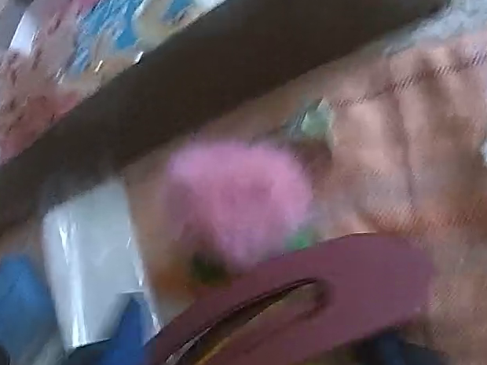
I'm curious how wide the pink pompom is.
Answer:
0.039 m.
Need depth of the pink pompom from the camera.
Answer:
0.119 m.
